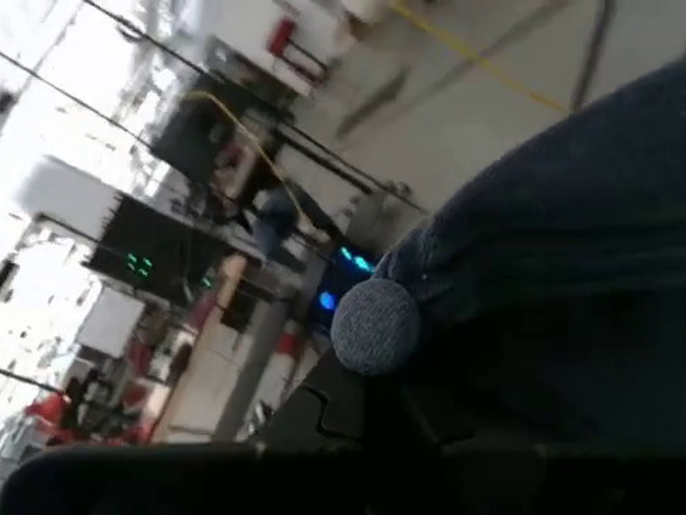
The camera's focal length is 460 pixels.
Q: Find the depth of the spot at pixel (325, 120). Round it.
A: approx. 518 cm
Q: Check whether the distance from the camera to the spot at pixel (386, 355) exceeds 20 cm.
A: no
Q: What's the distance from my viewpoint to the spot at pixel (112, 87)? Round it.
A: approx. 341 cm
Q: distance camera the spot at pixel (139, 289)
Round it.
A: approx. 283 cm
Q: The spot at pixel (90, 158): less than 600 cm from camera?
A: yes
